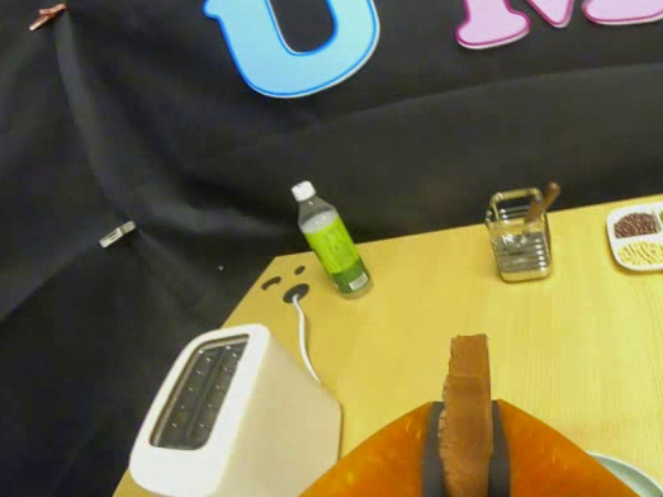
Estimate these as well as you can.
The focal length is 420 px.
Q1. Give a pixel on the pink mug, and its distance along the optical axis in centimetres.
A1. There isn't a pink mug in this view.

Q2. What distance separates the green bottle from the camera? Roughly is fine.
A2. 64 cm or so.

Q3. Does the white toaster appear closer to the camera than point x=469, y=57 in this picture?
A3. Yes.

